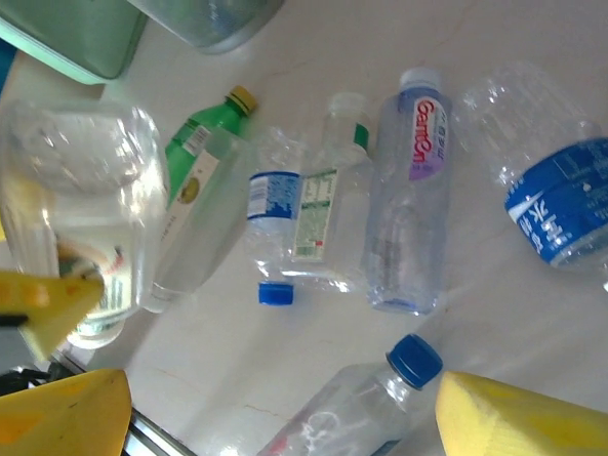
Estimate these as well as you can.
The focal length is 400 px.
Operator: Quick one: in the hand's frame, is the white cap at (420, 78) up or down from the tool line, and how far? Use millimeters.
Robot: 50 millimetres up
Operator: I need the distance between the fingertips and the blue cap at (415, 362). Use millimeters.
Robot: about 185 millimetres
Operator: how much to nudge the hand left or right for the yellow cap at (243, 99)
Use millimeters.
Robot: 43 millimetres left
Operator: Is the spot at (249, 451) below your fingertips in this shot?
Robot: yes
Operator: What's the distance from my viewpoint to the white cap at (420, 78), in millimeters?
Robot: about 297 millimetres
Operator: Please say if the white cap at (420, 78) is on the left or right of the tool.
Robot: right
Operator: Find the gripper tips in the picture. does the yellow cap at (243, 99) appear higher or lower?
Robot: higher
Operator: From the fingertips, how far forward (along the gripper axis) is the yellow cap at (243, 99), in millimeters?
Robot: about 401 millimetres
